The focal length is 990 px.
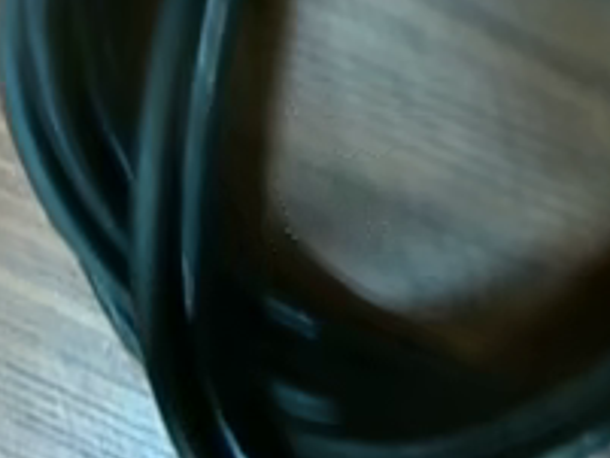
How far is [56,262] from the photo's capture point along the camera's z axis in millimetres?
132

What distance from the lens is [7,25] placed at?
0.12m

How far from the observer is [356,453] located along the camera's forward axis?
11.6cm

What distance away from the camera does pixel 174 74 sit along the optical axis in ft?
0.35

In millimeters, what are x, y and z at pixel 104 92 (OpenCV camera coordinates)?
(-22, -15, 113)

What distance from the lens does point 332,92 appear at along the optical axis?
11.6 centimetres

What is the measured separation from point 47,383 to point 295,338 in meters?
0.04

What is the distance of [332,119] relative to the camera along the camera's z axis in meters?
0.12

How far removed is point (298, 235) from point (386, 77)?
0.89 inches

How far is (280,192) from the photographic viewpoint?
121 mm

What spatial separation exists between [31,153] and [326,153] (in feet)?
0.11

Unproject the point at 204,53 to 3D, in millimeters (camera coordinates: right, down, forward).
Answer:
(-10, -19, 107)

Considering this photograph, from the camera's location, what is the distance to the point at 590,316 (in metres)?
0.12

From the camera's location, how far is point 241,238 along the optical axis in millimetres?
122

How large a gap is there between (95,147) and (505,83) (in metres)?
0.05

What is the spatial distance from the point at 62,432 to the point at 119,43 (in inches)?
2.29

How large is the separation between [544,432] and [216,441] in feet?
0.12

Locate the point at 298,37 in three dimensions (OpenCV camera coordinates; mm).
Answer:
(-1, -22, 115)
